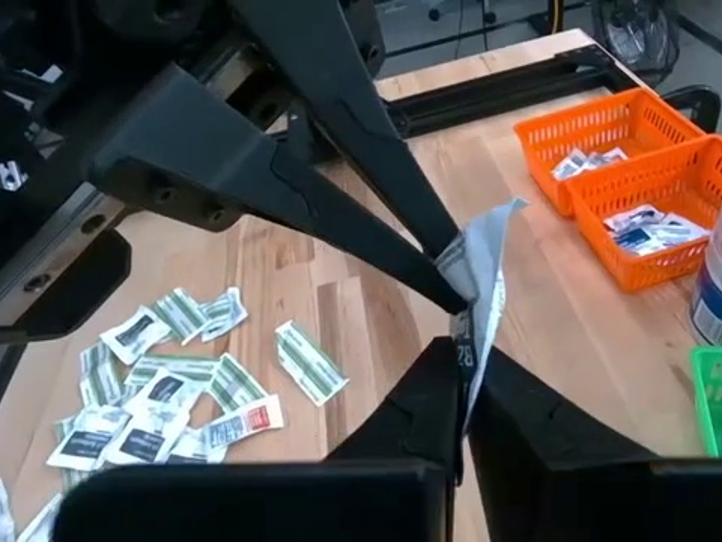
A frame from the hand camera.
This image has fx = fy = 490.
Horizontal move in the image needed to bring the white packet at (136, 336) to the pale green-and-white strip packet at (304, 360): right.
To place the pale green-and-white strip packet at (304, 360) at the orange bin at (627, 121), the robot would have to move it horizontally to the right in the image.
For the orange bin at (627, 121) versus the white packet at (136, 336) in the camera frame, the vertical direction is up.
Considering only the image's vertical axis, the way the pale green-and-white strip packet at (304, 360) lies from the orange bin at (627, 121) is down.
